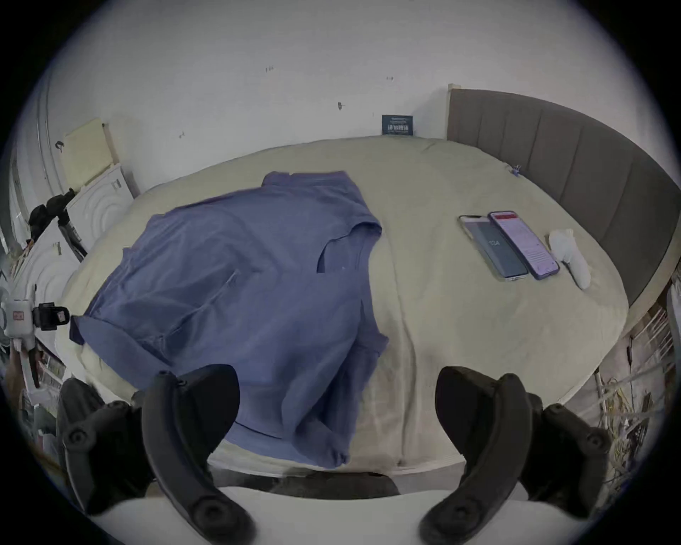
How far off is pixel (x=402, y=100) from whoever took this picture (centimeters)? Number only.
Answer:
78.4
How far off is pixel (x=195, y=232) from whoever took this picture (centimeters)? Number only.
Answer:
32.4
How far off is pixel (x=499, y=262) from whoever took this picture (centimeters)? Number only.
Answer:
23.4
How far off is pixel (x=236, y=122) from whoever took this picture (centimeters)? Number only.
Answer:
81.5
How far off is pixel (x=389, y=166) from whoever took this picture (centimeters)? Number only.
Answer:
48.2
